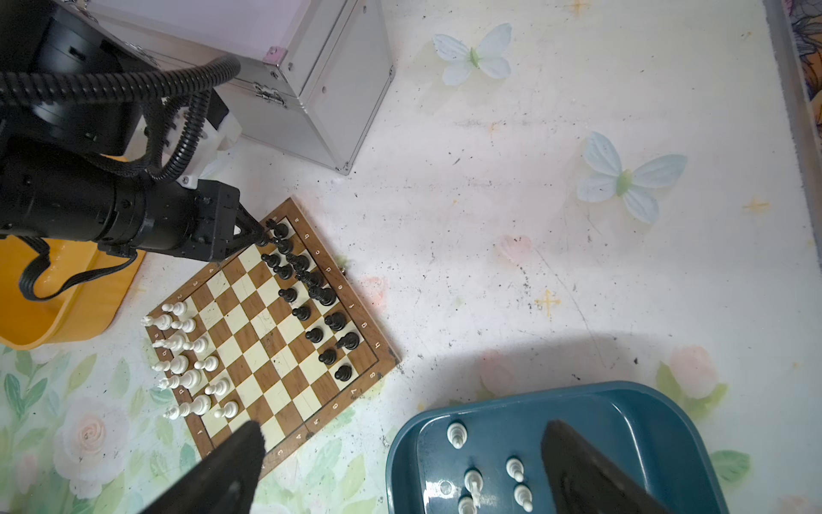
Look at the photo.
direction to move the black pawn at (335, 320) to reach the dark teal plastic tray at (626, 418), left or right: right
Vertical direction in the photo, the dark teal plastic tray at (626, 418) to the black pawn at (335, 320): up.
